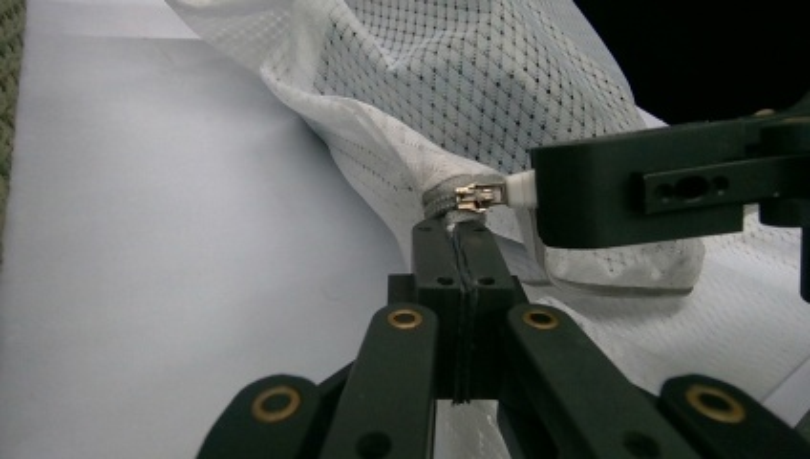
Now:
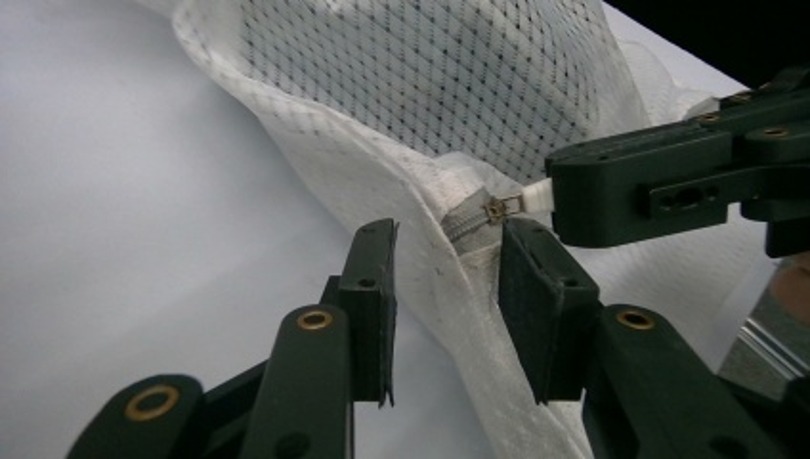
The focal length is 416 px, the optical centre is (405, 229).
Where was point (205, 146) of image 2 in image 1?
[260, 169]
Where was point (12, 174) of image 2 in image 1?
[102, 165]
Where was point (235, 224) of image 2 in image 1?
[268, 231]
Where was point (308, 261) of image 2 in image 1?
[326, 272]
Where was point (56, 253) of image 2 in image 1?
[114, 226]
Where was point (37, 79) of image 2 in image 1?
[144, 104]
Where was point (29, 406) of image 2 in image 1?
[49, 339]
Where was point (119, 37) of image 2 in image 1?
[215, 85]
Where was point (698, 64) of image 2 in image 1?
hidden
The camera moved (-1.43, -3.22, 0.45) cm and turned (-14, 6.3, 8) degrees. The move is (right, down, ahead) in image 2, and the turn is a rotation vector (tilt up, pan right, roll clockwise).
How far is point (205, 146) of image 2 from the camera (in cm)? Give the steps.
Same point in image 1: (260, 169)
Lens distortion: small
Corrected for the turn = (260, 169) rotated by (14, -6.3, -8) degrees = (179, 81)
Parallax in y = 81 − 146 = -65 px
Pixels from centre = 81 − 229 = -148 px
Depth = (focal length × move down − pixels from centre × move ahead) / parallax = (416 × (-3.22) − (-148) × 0.45) / (-65) = (-1339.52 − (-66.6)) / (-65) = -1272.92 / (-65) = 19.6 cm
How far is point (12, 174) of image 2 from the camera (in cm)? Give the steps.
Same point in image 1: (102, 165)
Lens distortion: small
Corrected for the turn = (102, 165) rotated by (14, -6.3, -8) degrees = (-12, 98)
Parallax in y = 98 − 174 = -76 px
Pixels from centre = 98 − 229 = -131 px
Depth = (focal length × move down − pixels from centre × move ahead) / parallax = (416 × (-3.22) − (-131) × 0.45) / (-76) = (-1339.52 − (-58.95)) / (-76) = -1280.57 / (-76) = 16.8 cm
